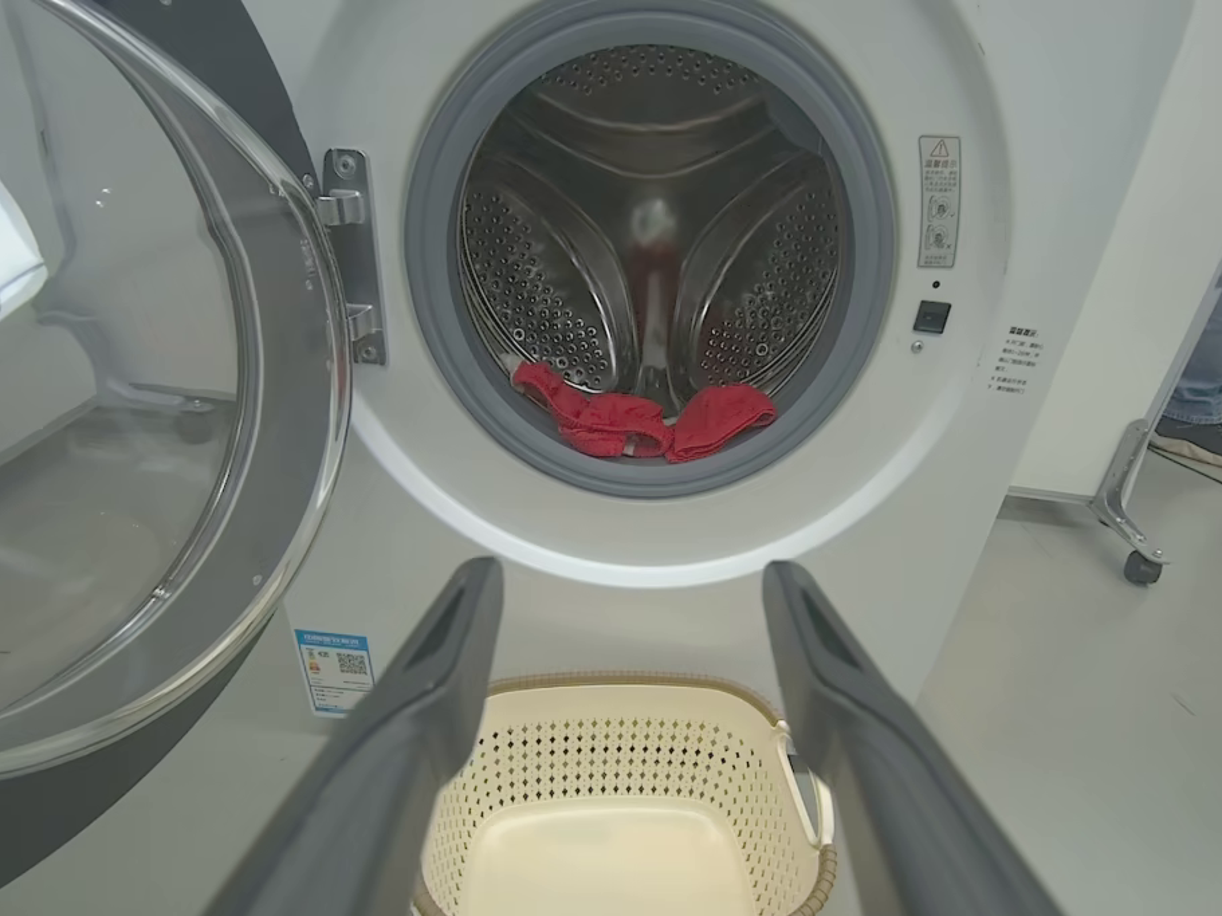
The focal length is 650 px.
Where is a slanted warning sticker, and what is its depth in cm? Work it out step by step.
Position in the image: (939, 149)
Edge pixels: (938, 267), (940, 136)
Size in the image = √((940 − 938)² + (267 − 136)²) = 131 px
Real size ≈ 7.8 cm
Depth = focal length × real size / size in the image = 650 × 7.8 / 131 = 38.7 cm
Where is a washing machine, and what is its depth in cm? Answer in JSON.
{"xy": [181, 303], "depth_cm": 28.2}
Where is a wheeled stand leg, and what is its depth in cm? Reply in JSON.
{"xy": [1147, 558], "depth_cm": 103.2}
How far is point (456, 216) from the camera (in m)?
0.42
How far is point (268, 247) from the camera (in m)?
0.30
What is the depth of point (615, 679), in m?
0.56
